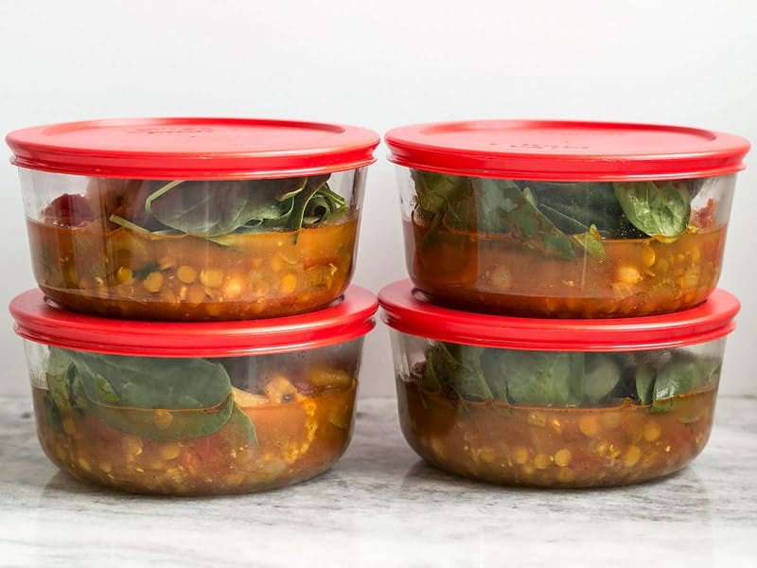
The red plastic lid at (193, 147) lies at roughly 84 cm from the camera.
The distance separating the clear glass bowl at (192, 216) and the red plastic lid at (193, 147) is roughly 3 cm.
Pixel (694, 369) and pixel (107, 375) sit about 28 cm from each other.
